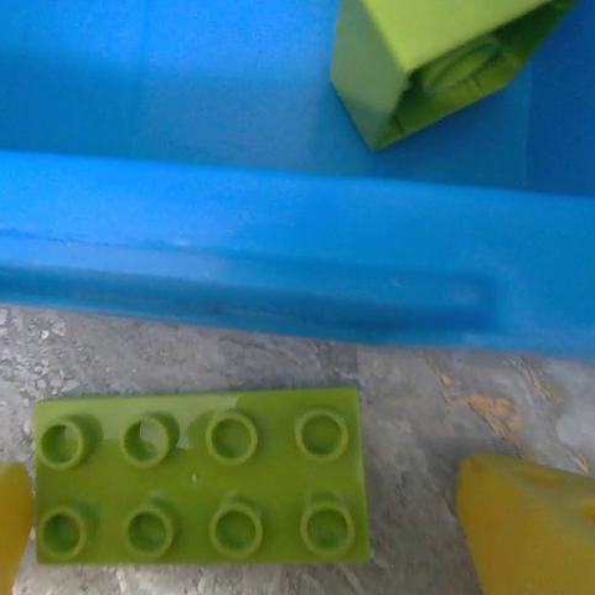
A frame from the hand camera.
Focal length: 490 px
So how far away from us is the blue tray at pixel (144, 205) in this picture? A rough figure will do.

49 mm

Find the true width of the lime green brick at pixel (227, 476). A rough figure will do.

30 mm

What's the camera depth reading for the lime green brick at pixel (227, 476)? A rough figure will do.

90 mm

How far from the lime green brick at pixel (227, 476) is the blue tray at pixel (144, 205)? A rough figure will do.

60 mm

